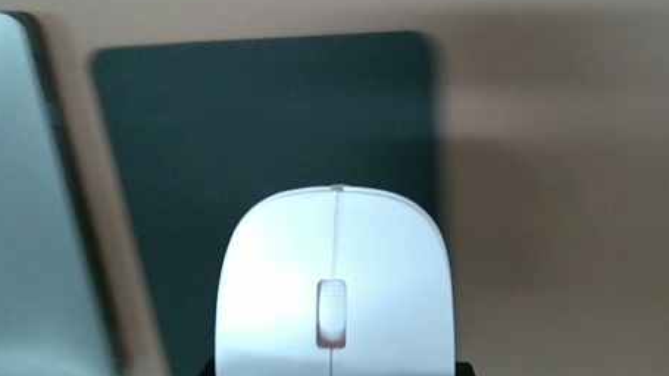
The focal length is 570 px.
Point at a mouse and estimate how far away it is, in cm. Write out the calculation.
Location: (334, 303)
Endpoints: (215, 352), (453, 352)
Size in the image = 453 - 215 = 238 px
Actual size ~ 5.6 cm
Distance = focal length * actual size / size in the image = 570 * 5.6 / 238 = 13.4 cm
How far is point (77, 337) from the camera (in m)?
0.316
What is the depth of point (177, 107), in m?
0.260
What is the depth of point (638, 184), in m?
0.233
